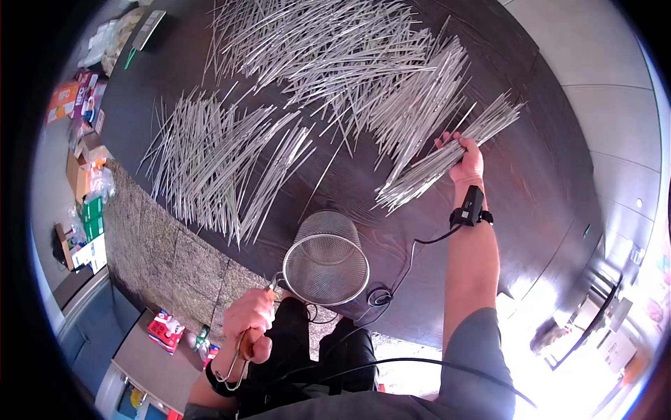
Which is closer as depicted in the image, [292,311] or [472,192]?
[472,192]

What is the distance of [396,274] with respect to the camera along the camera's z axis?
0.596 metres

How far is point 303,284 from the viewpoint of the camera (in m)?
0.422

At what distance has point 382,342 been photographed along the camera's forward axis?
134.0 cm

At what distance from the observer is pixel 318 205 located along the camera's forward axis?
0.498m

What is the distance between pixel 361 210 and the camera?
516 millimetres

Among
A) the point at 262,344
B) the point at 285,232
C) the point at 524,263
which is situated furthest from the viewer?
the point at 524,263

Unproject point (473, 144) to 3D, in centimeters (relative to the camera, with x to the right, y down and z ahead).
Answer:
(24.4, -14.2, 39.6)

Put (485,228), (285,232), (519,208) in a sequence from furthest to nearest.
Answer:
(519,208)
(285,232)
(485,228)

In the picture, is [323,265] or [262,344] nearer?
[262,344]

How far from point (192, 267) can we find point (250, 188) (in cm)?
100.8

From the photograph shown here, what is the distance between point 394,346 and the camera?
1.369 m

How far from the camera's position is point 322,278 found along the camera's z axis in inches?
18.83

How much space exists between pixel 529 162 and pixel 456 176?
0.347 m

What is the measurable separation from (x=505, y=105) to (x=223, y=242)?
80.1 centimetres

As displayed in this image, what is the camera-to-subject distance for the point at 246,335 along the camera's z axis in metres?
0.207

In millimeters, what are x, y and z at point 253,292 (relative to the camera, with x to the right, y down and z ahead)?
(-150, 115, 262)

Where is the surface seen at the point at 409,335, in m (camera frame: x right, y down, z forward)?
(0.186, 0.459, 0.682)

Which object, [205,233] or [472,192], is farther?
[205,233]

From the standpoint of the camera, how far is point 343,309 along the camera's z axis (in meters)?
0.613

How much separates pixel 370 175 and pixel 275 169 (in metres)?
0.219

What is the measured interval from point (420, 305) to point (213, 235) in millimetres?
663

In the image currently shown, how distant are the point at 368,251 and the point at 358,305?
7.70 inches
